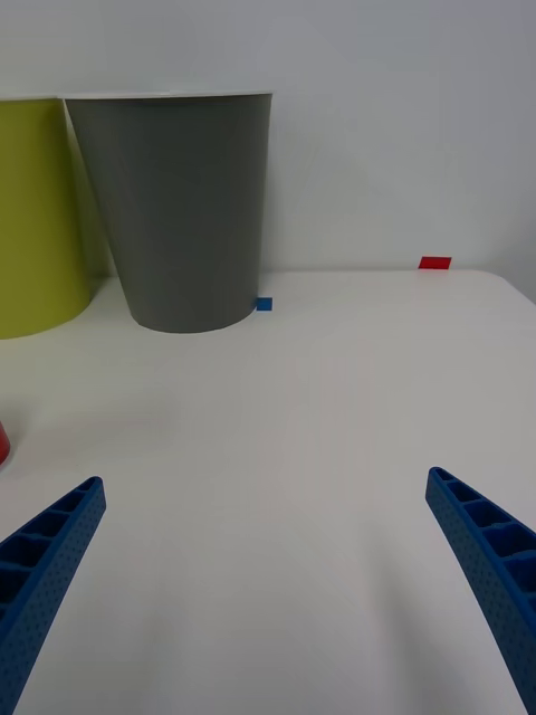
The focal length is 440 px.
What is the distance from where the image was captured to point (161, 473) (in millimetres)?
313

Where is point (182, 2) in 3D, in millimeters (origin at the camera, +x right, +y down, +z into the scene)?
(-87, -385, 466)

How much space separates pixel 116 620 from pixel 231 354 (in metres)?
0.27

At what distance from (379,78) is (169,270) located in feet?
1.09

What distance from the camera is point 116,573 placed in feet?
0.82

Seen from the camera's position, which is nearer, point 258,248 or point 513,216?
point 258,248

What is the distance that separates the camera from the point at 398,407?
372 millimetres

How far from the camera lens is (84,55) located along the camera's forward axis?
1.610ft

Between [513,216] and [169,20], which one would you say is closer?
[169,20]

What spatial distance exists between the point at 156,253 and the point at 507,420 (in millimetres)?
348

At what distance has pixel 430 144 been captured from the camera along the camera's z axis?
0.54m

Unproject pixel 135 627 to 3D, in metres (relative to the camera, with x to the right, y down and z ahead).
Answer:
(-0.066, 0.138, 0.224)

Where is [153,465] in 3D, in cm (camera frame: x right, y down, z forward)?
(-8.0, 7.6, 32.0)

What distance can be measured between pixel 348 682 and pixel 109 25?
2.043 feet

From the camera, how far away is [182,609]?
231 mm

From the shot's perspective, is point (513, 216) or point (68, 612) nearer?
point (68, 612)

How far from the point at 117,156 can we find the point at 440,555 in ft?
1.28

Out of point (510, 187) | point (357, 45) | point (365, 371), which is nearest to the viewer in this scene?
point (365, 371)

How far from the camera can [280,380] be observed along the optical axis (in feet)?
1.34

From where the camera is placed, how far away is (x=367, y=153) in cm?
54.7

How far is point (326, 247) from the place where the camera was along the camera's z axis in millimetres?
615

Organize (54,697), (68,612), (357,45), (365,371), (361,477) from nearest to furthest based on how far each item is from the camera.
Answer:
(54,697), (68,612), (361,477), (365,371), (357,45)

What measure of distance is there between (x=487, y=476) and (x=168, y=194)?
1.136 feet
